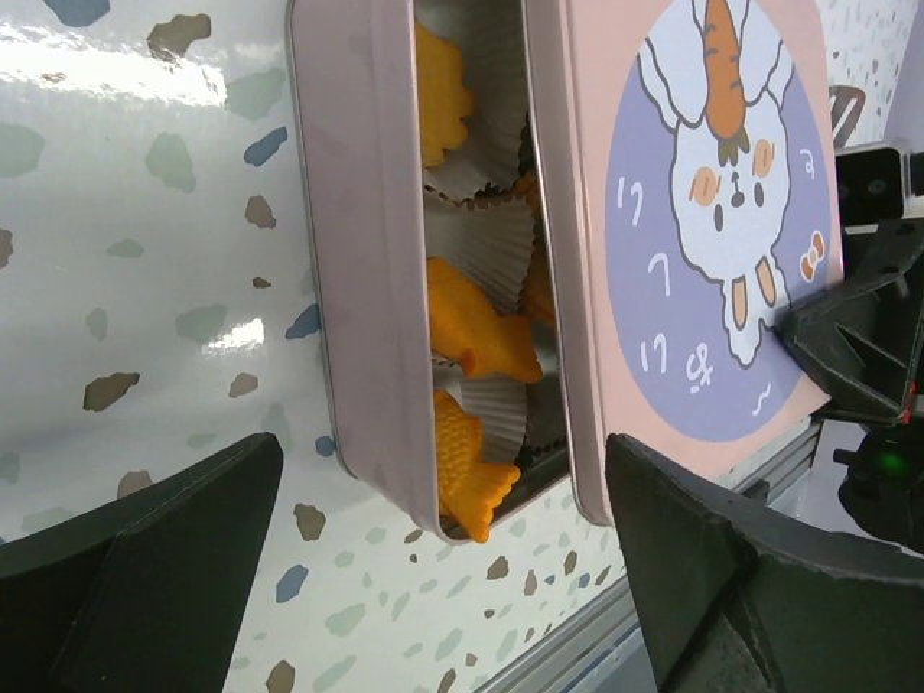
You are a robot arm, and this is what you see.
During a left-to-right gripper sweep in the camera's view, is the lid at [685, 165] reached after or before the gripper's present spot?

After

Is the pleated paper cup at [485, 28] the wrong answer to 'which is more to the left in this image, the pleated paper cup at [485, 28] or the lid at [685, 165]?'

No

